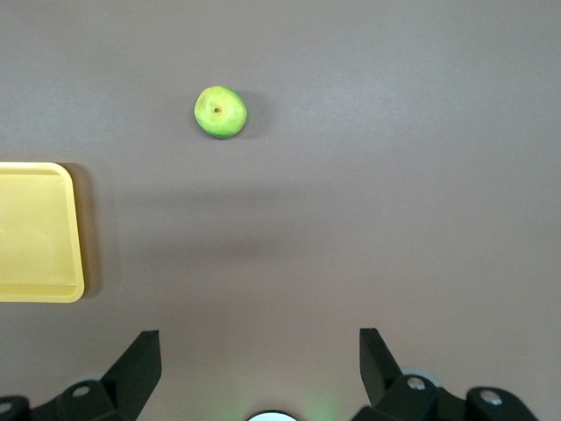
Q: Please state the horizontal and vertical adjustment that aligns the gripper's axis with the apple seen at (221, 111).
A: You'd move 8.0 cm left and 17.1 cm up.
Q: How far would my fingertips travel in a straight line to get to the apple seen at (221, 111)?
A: Close to 42.5 cm.
